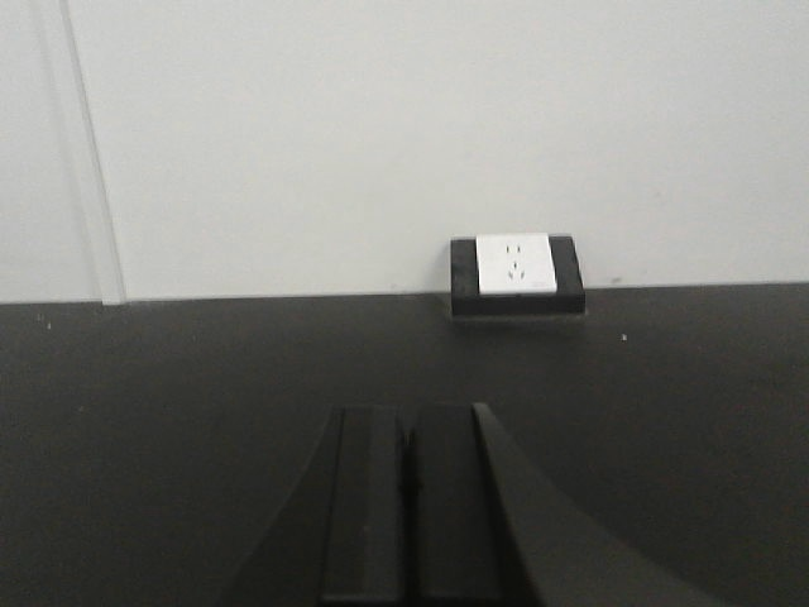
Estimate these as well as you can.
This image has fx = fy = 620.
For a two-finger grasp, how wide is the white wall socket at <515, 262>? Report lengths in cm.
8.1 cm

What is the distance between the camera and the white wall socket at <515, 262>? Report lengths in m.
0.692 m

